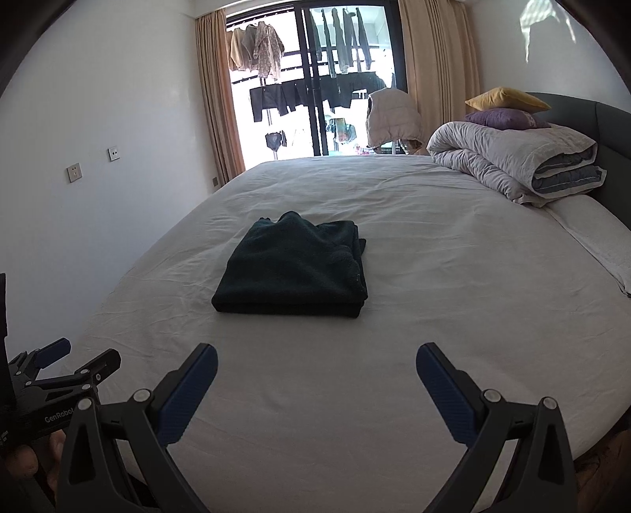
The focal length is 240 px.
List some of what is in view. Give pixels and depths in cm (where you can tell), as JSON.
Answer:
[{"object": "purple pillow", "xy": [505, 118]}, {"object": "folded dark garment", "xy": [294, 268], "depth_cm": 41.8}, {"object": "white bed sheet", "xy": [316, 414], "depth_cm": 22.6}, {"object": "rolled grey duvet", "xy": [513, 158]}, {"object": "dark headboard", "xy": [607, 130]}]

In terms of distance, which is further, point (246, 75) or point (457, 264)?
point (246, 75)

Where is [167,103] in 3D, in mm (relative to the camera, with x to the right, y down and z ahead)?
(-1164, -1321, 1265)

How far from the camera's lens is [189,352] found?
0.30 metres

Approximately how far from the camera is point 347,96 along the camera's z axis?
2341mm

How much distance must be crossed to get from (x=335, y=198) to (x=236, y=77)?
299.1 centimetres

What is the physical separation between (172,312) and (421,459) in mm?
426

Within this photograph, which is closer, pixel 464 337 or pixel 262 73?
pixel 464 337

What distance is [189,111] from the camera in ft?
5.13

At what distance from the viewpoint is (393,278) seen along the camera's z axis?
0.40 meters

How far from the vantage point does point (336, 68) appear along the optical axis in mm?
2118

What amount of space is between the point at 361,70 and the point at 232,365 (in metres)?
3.20

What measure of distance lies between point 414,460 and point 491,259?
0.43m

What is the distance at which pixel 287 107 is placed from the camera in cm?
291.6

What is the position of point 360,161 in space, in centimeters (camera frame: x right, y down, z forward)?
(25.7, -65.1, 128.3)

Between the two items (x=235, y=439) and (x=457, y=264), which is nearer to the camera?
(x=235, y=439)

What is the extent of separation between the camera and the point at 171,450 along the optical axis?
0.18 metres

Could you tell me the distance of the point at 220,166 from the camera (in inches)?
87.49
